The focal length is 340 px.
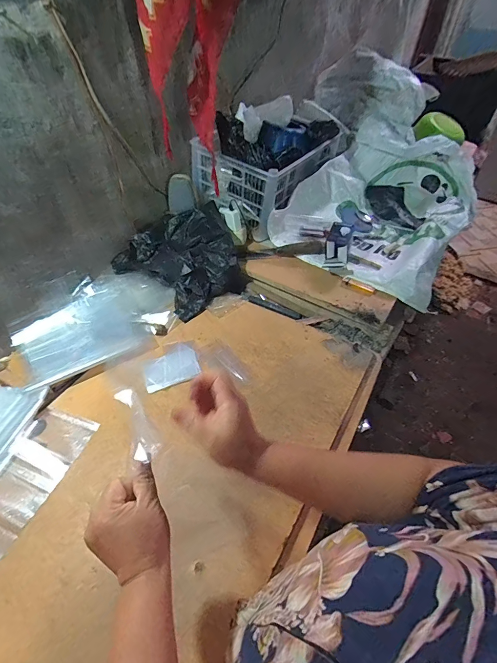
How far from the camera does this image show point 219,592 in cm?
46.8

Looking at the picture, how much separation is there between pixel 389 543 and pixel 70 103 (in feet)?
2.744

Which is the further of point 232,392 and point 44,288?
point 44,288

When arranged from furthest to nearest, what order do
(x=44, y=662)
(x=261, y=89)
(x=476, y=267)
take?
1. (x=476, y=267)
2. (x=261, y=89)
3. (x=44, y=662)

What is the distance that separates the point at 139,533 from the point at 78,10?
814 mm

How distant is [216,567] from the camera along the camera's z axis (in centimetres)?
48.7

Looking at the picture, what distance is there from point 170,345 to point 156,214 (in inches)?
16.42

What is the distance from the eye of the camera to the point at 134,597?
0.295 meters

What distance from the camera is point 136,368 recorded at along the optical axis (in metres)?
0.736

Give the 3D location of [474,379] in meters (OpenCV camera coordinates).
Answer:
(1.072, 0.226, 1.623)

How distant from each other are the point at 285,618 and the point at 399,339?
5.747 ft

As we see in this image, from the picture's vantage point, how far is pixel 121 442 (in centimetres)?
62.3

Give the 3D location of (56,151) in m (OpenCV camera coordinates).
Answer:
(-0.373, -0.351, 0.666)

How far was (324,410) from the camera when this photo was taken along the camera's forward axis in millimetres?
653

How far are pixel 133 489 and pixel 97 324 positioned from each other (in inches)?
21.00

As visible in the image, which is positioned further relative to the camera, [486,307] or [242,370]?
[486,307]

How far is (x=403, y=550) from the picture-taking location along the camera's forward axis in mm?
250

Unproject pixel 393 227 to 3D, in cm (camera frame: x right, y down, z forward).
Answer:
(44.1, -31.5, 103.8)

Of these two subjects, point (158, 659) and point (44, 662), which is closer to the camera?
point (158, 659)

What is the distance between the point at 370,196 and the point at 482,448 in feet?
3.617

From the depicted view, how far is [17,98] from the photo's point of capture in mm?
577

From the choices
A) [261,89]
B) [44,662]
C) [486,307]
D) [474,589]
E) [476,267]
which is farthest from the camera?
[476,267]

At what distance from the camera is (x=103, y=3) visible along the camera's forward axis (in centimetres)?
62.0
